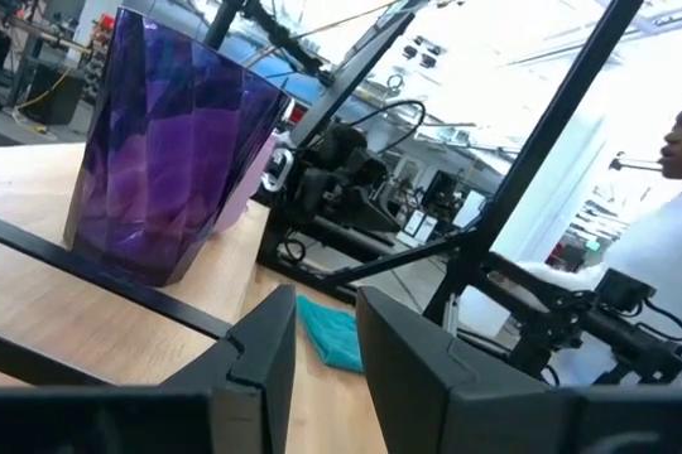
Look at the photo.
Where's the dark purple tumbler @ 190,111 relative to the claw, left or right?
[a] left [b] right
a
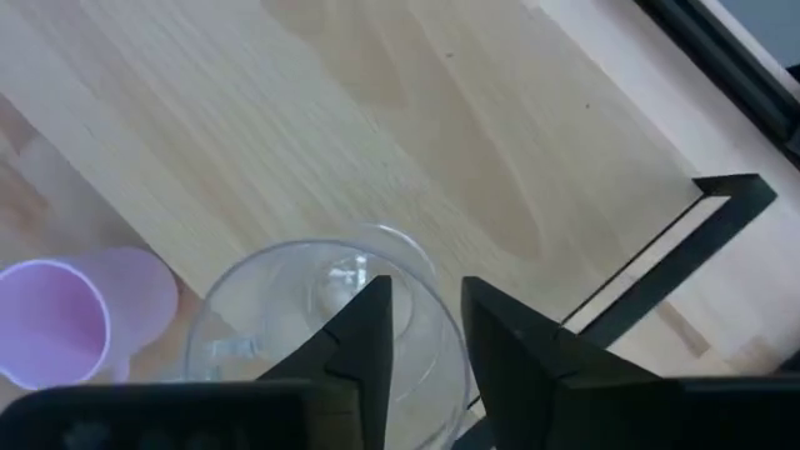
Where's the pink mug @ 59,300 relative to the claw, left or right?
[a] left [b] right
a
